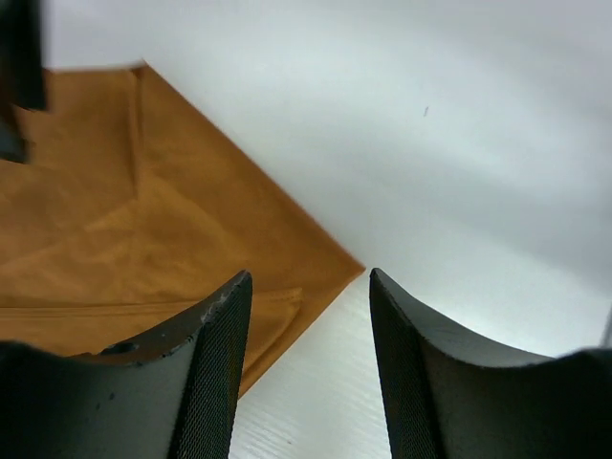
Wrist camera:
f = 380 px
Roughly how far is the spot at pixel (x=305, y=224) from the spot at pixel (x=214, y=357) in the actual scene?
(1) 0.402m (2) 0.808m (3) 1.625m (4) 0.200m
4
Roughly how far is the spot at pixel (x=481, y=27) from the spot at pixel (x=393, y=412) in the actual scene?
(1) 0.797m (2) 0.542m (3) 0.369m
3
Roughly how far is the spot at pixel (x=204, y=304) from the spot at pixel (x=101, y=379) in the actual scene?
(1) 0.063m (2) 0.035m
1
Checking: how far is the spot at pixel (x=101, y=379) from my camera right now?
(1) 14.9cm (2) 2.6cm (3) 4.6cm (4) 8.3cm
3
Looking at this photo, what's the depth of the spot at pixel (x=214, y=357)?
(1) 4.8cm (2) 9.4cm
2
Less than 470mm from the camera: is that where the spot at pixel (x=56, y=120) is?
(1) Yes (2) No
1
